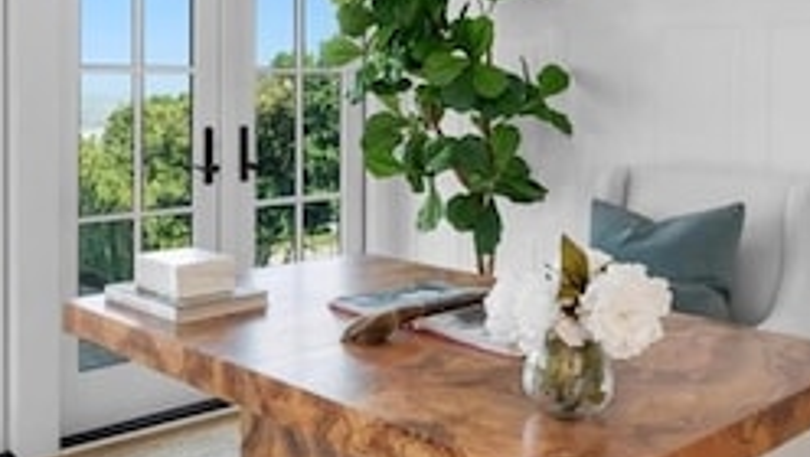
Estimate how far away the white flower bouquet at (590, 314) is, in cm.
141.6
